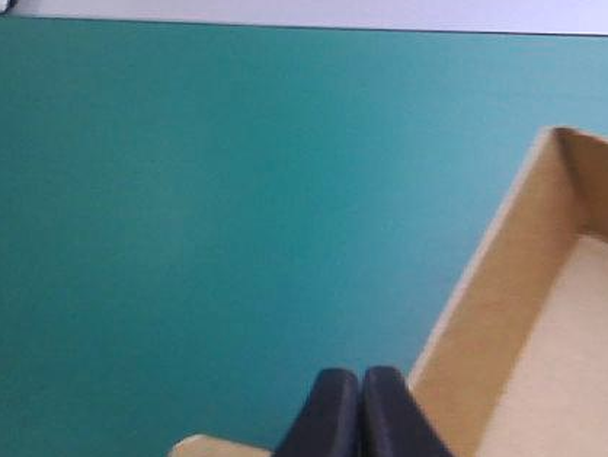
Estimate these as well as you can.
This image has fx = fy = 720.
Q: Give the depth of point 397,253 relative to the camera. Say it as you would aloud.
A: forty-five centimetres
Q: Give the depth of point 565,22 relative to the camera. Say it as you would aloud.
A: forty-nine centimetres
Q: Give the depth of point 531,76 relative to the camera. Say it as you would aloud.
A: forty-eight centimetres
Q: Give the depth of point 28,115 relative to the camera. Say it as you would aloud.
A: fifty-seven centimetres
